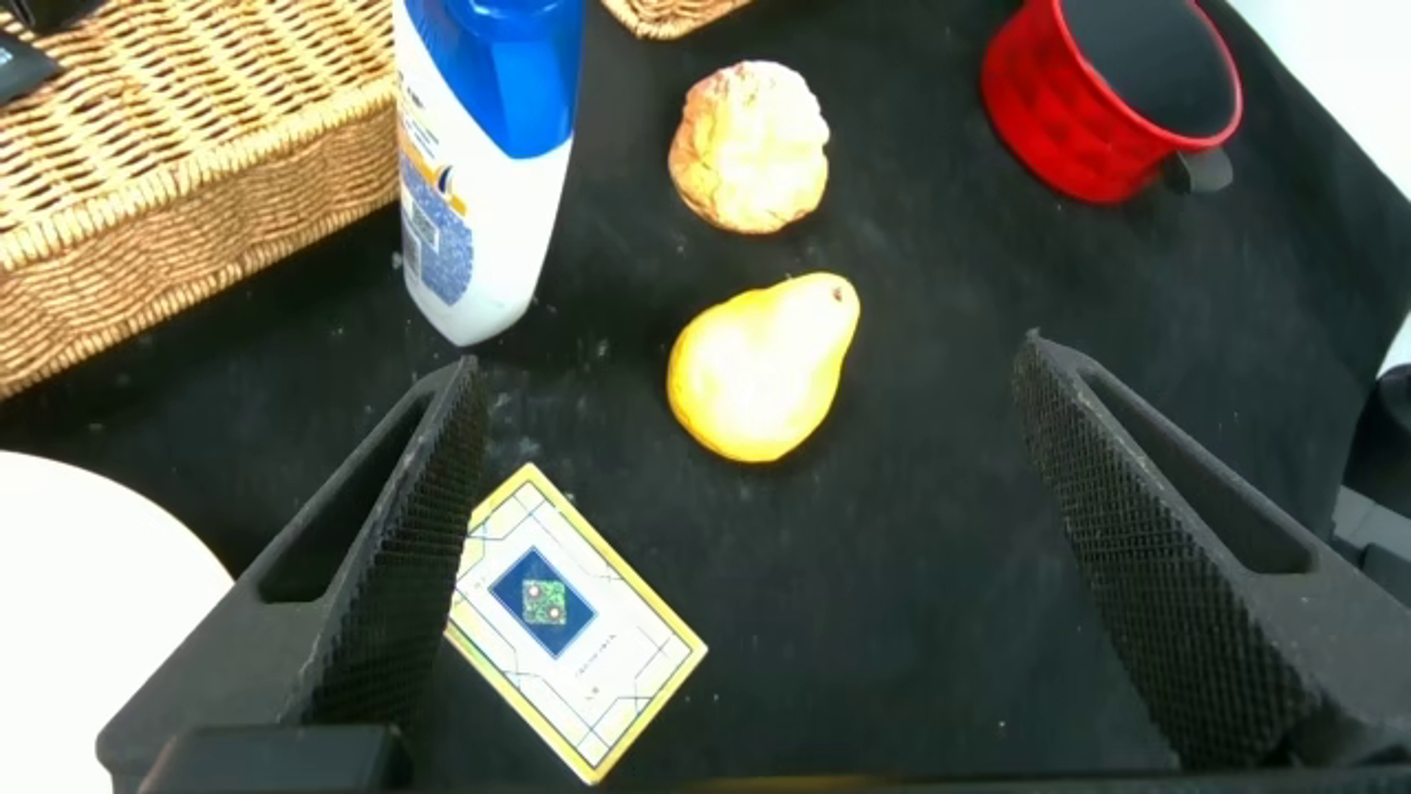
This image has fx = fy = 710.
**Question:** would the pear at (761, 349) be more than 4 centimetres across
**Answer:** yes

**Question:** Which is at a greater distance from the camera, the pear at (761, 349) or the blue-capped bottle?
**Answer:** pear

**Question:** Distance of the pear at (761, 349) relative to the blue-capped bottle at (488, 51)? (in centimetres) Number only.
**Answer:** 14.7

